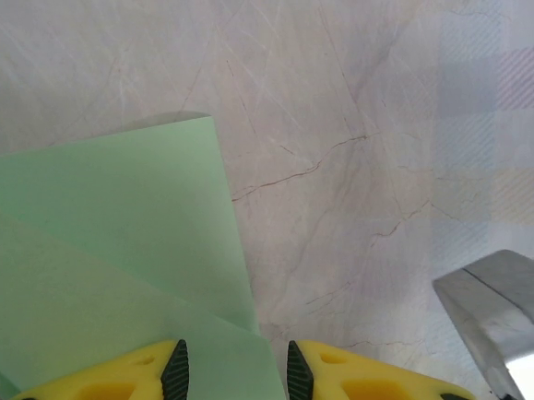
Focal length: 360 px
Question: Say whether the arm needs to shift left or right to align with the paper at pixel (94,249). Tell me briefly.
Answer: Left, no doubt.

